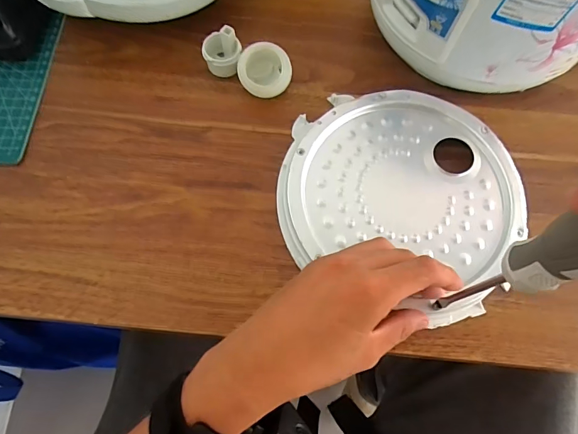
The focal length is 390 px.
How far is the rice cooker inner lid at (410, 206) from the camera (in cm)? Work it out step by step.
Edge pixels: (277, 209), (528, 209)
Actual size ~ 20.2 cm
Size in the image = 528 - 277 = 251 px
Distance from the camera = focal length * actual size / size in the image = 390 * 20.2 / 251 = 31.4 cm
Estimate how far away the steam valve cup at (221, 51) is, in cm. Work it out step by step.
Edge pixels: (224, 25), (224, 77)
Actual size ~ 4.8 cm
Size in the image = 77 - 25 = 52 px
Distance from the camera = focal length * actual size / size in the image = 390 * 4.8 / 52 = 36.0 cm
